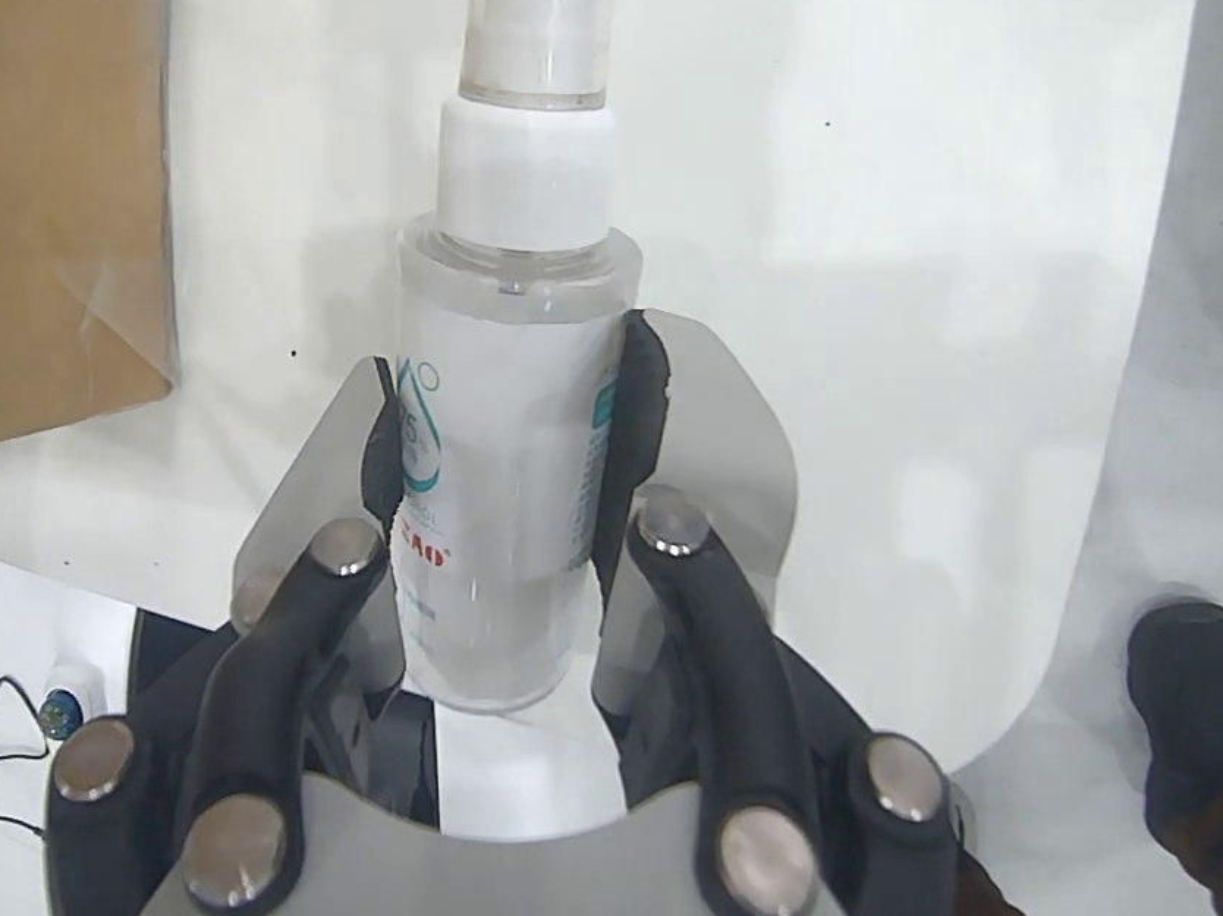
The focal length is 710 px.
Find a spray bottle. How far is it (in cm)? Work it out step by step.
Pixel: (521, 280)
Edges: (399, 287), (635, 290)
Size in the image = sqrt((635 - 399)^2 + (290 - 287)^2) = 236 px
Physical size: about 3.5 cm
Distance from the camera = focal length * physical size / size in the image = 710 * 3.5 / 236 = 10.5 cm
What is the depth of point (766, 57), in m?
0.14
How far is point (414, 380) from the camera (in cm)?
10.9
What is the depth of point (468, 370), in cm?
10.3
